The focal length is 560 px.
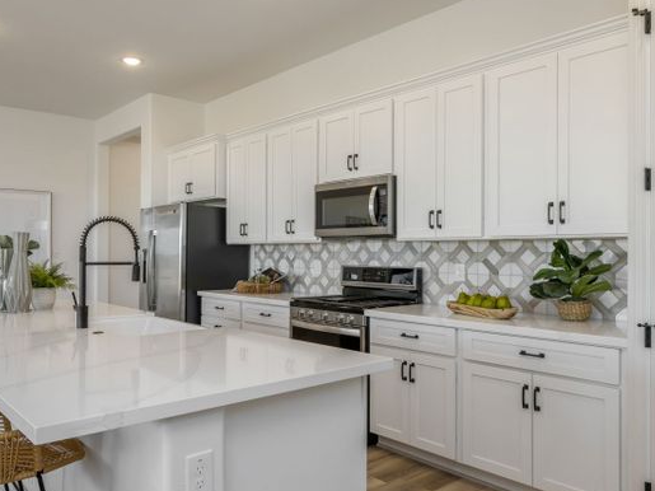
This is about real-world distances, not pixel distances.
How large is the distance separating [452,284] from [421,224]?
478 millimetres

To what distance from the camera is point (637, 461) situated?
85.2 inches

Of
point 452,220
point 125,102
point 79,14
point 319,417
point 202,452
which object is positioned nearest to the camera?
point 202,452

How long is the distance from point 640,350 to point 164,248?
4.15m

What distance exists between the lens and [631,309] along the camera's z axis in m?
2.21

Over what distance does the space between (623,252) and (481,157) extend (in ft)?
2.92

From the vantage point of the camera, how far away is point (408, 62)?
4.09m

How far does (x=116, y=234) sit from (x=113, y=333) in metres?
5.04

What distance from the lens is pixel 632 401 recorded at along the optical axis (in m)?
2.20

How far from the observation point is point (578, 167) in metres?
2.80

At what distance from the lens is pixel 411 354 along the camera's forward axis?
318 centimetres

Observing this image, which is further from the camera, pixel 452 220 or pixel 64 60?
pixel 64 60

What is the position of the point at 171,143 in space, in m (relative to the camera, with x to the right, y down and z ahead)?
(-1.64, -1.06, 5.96)

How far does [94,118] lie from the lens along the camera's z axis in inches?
273

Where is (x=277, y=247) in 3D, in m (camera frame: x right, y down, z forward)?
(-0.46, 0.02, 5.19)

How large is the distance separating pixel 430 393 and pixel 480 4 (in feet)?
8.05

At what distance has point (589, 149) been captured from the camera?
109 inches

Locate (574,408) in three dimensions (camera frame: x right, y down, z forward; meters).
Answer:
(1.09, 0.73, 2.49)

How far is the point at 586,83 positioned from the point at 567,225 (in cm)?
69

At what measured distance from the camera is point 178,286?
4993 mm

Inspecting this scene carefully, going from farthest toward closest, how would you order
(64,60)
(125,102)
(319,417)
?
(125,102)
(64,60)
(319,417)

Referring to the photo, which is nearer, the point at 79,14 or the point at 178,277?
the point at 79,14

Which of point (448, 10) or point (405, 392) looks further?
point (448, 10)
